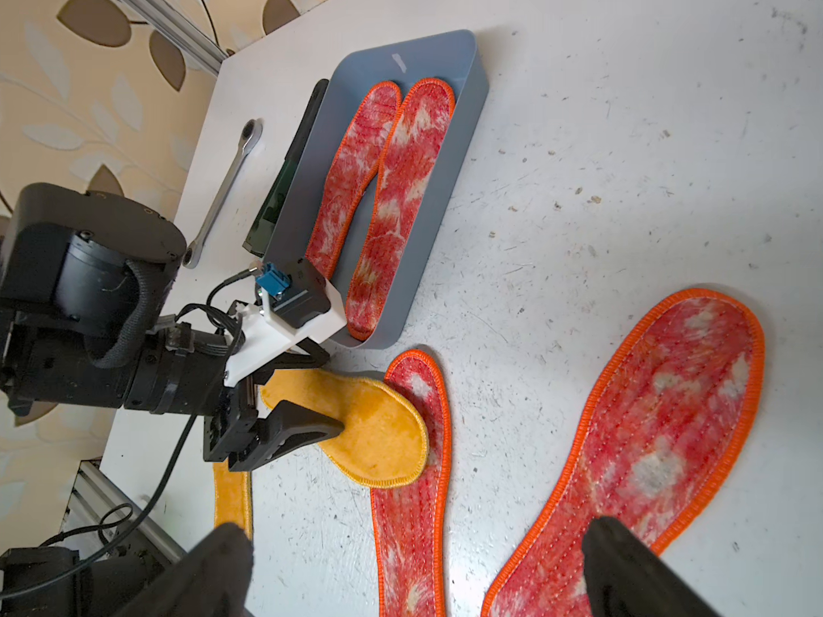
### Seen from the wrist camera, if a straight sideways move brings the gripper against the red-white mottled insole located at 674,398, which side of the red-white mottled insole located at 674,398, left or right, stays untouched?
Right.

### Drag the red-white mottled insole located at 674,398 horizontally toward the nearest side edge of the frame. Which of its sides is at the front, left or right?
Right.

